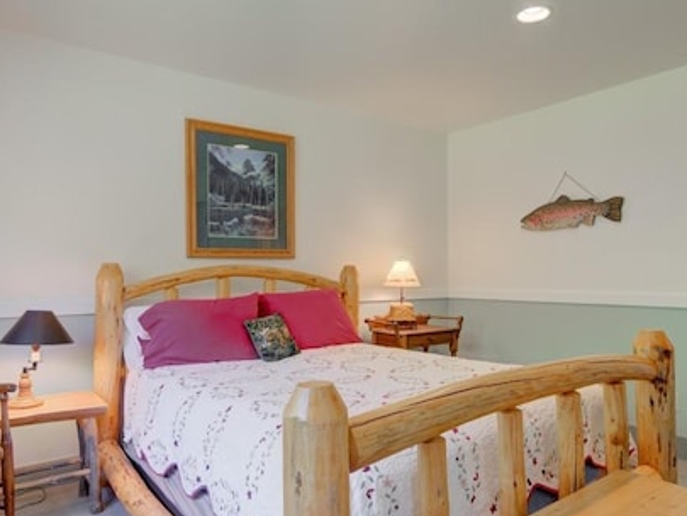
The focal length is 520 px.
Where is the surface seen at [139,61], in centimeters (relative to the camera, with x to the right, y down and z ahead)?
(-118, -114, 319)

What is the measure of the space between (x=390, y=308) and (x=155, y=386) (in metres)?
2.09

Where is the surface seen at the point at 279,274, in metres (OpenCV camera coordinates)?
(-0.42, 0.11, 3.53)

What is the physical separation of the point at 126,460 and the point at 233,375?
0.76 metres

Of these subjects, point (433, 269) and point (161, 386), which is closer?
point (161, 386)

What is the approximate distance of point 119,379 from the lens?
2817 mm

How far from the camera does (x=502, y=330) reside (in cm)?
415

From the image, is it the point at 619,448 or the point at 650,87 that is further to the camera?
the point at 650,87

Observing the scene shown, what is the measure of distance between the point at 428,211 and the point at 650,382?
2.92 meters

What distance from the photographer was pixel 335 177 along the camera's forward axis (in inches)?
157

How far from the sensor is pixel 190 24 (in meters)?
2.72

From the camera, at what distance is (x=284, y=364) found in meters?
2.62

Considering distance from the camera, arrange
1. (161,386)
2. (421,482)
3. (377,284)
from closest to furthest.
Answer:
(421,482)
(161,386)
(377,284)

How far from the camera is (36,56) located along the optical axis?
9.50ft

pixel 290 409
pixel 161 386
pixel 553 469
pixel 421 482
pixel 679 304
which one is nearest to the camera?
pixel 290 409

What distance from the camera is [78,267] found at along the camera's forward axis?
2.97 m

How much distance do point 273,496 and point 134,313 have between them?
73.0 inches

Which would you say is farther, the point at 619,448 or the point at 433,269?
the point at 433,269

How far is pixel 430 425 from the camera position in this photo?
1.14 meters

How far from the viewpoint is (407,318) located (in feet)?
12.6

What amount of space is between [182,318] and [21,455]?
1.11 meters

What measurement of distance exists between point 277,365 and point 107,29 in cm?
192

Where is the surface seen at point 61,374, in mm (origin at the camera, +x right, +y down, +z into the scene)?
(-1517, 636, 2899)
